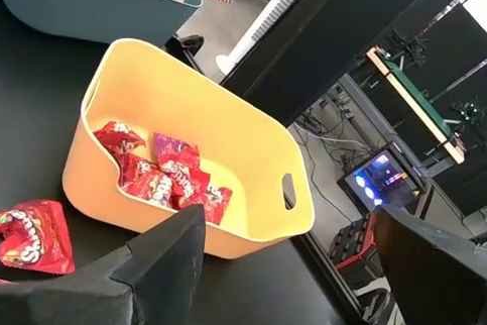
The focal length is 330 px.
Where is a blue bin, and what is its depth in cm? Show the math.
Pixel: (99, 10)
Edges: (11, 13), (193, 13)
Apparent size = 193 - 11 = 182 px
Physical size ~ 24.8 cm
Depth = focal length * physical size / apparent size = 330 * 24.8 / 182 = 45.0 cm
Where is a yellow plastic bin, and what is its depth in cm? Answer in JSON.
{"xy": [148, 92], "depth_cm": 41.7}
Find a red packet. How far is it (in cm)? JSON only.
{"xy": [34, 248], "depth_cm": 27.0}
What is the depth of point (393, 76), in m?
2.671
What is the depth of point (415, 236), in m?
0.081
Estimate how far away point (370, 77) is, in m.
2.899
